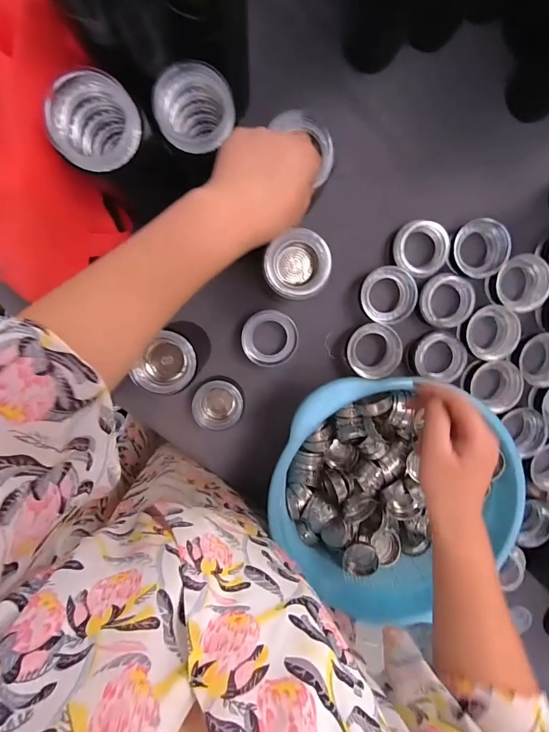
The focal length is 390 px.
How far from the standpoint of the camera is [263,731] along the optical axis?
195 millimetres

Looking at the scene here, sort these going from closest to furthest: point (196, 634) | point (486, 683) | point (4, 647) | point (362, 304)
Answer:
point (4, 647) → point (196, 634) → point (486, 683) → point (362, 304)

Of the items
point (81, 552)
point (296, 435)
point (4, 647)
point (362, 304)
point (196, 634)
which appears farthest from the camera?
point (362, 304)

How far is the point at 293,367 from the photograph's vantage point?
1.647 feet

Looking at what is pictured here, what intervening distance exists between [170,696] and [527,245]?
0.592m

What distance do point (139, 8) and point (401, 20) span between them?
12.62 inches

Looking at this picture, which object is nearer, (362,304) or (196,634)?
(196,634)

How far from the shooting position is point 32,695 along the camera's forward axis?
17.6cm

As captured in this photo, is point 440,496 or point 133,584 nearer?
point 133,584

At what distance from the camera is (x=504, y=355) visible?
50.3 centimetres

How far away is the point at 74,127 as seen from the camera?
29.6 centimetres

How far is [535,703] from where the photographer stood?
0.280 meters

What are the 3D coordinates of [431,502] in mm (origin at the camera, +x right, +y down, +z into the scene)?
(127, 111, 312)

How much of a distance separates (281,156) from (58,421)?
0.227 m

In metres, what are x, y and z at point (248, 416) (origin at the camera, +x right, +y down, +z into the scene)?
(-0.035, 0.068, 0.519)

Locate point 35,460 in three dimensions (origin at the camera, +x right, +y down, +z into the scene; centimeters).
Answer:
(-13.6, 5.4, 22.1)

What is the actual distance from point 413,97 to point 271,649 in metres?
0.580

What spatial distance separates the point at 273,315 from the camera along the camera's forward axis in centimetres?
47.7

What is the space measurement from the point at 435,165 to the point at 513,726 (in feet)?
1.857

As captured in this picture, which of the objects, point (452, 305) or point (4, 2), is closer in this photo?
point (4, 2)

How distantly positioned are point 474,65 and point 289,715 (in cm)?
64.0

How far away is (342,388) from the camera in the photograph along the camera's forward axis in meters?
0.408

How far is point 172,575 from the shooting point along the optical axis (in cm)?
25.0
